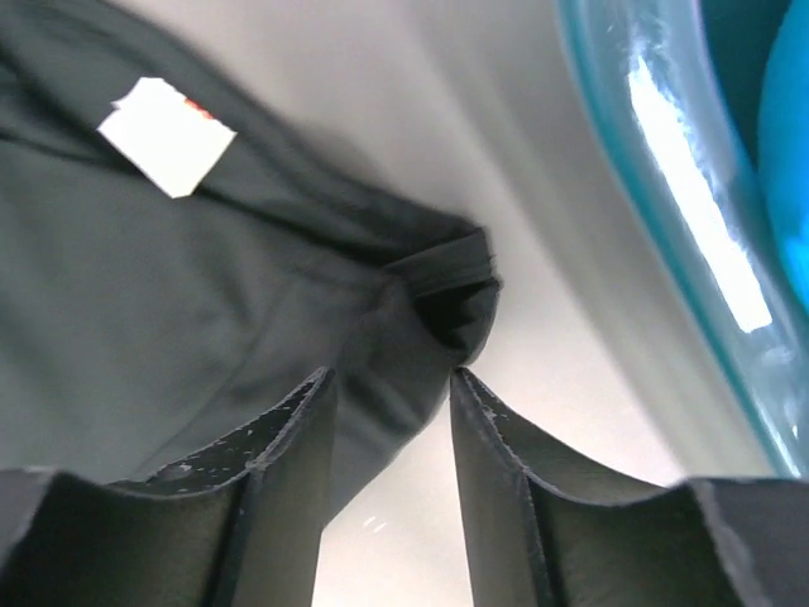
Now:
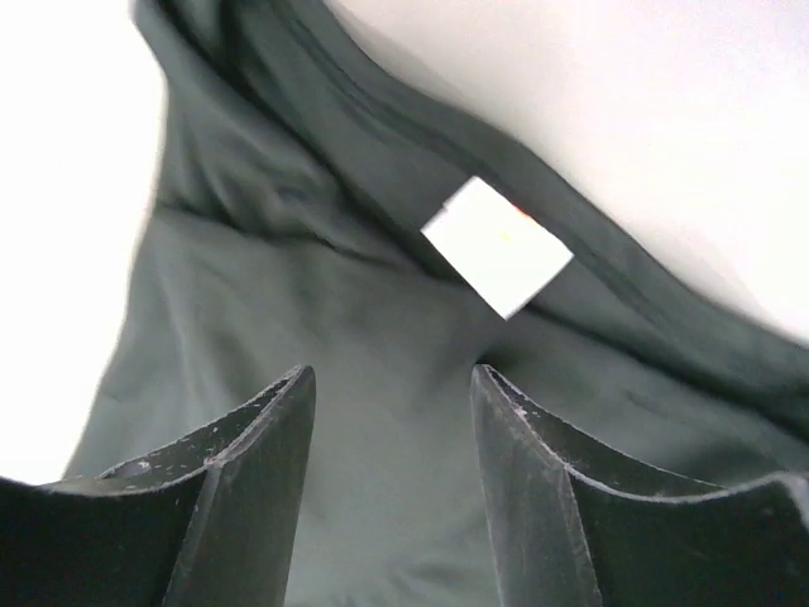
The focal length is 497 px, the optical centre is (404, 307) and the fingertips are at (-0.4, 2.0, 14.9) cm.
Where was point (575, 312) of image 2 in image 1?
[238, 193]
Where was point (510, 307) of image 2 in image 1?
[183, 192]
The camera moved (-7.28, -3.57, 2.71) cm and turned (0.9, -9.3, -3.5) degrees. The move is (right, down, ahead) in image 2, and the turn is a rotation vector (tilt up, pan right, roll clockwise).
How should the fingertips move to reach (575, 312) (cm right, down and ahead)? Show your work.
Match in image 1: (238, 193)
Lens distortion: small
Without the rotation = (238, 193) rotated by (-0.9, 9.3, 3.5) degrees = (331, 198)
Disparity in x = 331 − 575 = -244 px
Pixels from centre = 331 − 404 = -73 px
Depth = (focal length × move right − pixels from centre × move ahead) / disparity = (497 × (-7.28) − (-73) × 2.71) / (-244) = (-3618.16 − (-197.83)) / (-244) = -3420.33 / (-244) = 14.0 cm
Right of the camera = (x − centre x) × depth / focal length = (575 − 404) × 14.0 / 497 = 4.8 cm
Down from the camera = (y − centre y) × depth / focal length = (312 − 307) × 14.0 / 497 = 0.1 cm
From the fingertips = (right, down, depth) − fingertips = (4.8, 0.1, 14.0) − (-0.4, 2.0, 14.9) = (5.2, -1.9, -0.9) cm
Is that point where the fingertips would close? no
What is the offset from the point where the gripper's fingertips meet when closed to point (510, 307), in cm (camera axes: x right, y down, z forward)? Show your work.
Match in image 1: (183, 192)
Lens distortion: small
Without the rotation = (183, 192) rotated by (-0.9, 9.3, 3.5) degrees = (281, 196)
Disparity in x = 281 − 510 = -229 px
Pixels from centre = 281 − 404 = -123 px
Depth = (focal length × move right − pixels from centre × move ahead) / disparity = (497 × (-7.28) − (-123) × 2.71) / (-229) = (-3618.16 − (-333.33)) / (-229) = -3284.83 / (-229) = 14.3 cm
Right of the camera = (x − centre x) × depth / focal length = (510 − 404) × 14.3 / 497 = 3.0 cm
Down from the camera = (y − centre y) × depth / focal length = (307 − 307) × 14.3 / 497 = 0.0 cm
From the fingertips = (right, down, depth) − fingertips = (3.0, 0.0, 14.3) − (-0.4, 2.0, 14.9) = (3.4, -2.0, -0.6) cm
Is that point where the fingertips would close? maybe
